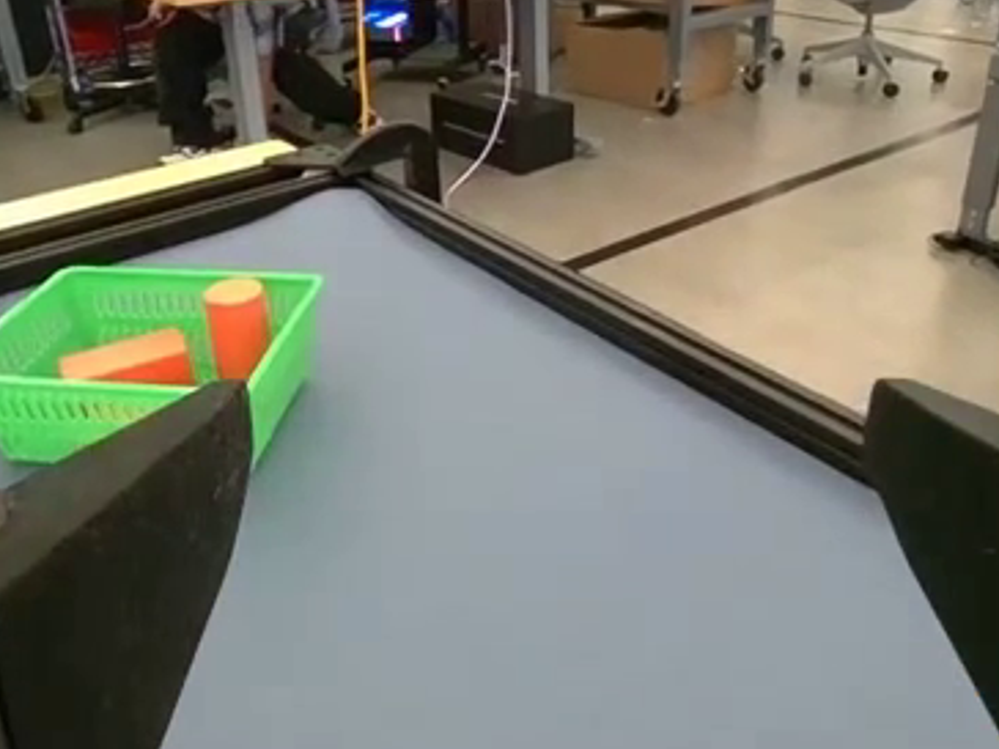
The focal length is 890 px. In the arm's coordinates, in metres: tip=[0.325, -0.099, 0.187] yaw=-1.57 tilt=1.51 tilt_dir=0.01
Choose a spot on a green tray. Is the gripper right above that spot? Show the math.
Green tray: pixel (50, 407)
Spot straight below the gripper: below the image
Gap right in the image ≈ -0.207 m
Gap up in the image ≈ 0.237 m
Image right, in the arm's axes = (cos(yaw), sin(yaw)) = (cos(-1.57), sin(-1.57)) = (0.001, -1.000)
Image up, in the arm's axes = (-sin(yaw), cos(yaw)) = (1.000, 0.001)
Move = gap right × image right + gap up × image up = -0.207 × (0.001, -1.000) + 0.237 × (1.000, 0.001) = (0.237, 0.207) m
Goal = tip + move = (0.325, -0.099) + (0.237, 0.207) = (0.562, 0.108) m
Distance to move = √(0.237² + 0.207²) = 0.315 m
Lined up (within 0.02 m)? 0.315 ≥ 0.02, so no
